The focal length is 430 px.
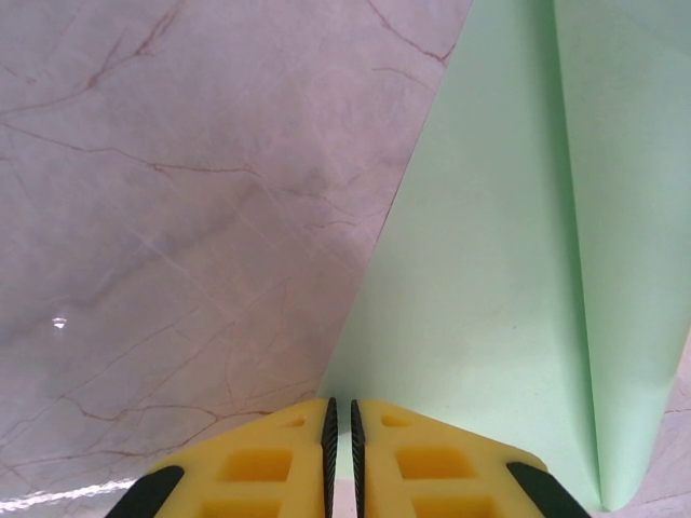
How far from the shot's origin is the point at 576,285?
0.328ft

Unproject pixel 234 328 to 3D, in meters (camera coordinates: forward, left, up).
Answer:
(0.080, 0.020, -0.013)

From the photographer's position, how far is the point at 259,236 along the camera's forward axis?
0.248 feet

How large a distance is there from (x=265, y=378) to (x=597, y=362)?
0.088 metres

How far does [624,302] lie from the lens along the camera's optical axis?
0.351ft

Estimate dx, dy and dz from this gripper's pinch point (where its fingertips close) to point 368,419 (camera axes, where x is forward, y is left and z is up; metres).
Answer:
(-0.015, -0.005, 0.006)

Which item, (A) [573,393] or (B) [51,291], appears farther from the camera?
(A) [573,393]

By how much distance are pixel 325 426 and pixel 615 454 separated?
0.105 meters

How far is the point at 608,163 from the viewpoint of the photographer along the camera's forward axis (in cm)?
9.1

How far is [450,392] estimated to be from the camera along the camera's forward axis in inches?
3.97

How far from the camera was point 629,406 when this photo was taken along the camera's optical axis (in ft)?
0.401

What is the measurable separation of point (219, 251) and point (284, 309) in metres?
0.017

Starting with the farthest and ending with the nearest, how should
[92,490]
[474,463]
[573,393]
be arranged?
[573,393] → [92,490] → [474,463]

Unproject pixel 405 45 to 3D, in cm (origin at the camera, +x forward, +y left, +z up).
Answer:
(7.1, -1.1, 3.6)

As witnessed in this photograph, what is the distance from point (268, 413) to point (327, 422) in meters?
0.016

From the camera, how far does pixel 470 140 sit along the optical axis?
0.263ft

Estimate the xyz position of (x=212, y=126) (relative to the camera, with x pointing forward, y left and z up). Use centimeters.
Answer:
(6.7, 2.0, 2.1)

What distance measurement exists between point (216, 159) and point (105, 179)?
1.7cm

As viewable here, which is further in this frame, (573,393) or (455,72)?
(573,393)

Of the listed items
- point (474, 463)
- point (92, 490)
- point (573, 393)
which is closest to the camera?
point (474, 463)

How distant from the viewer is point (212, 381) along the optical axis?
0.083 meters

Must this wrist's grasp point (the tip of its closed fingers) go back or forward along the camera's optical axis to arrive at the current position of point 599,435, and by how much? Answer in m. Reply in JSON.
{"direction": "forward", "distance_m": 0.030}

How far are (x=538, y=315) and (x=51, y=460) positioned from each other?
0.106 m

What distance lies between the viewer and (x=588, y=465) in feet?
0.418

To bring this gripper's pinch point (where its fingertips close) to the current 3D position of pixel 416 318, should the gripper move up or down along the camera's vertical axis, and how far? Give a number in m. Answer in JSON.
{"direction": "up", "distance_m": 0.023}

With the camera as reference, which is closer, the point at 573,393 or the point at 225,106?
the point at 225,106

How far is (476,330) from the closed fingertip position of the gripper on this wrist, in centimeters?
3.6
